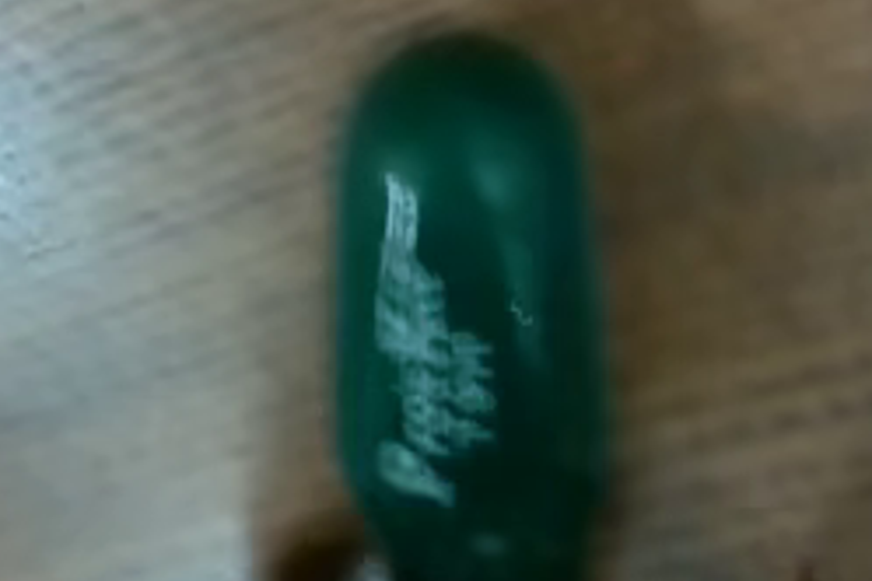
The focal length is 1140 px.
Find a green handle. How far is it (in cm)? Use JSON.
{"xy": [474, 414], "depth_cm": 7.5}
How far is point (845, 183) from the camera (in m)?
0.085
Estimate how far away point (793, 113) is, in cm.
8.3
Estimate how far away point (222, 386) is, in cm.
9.5
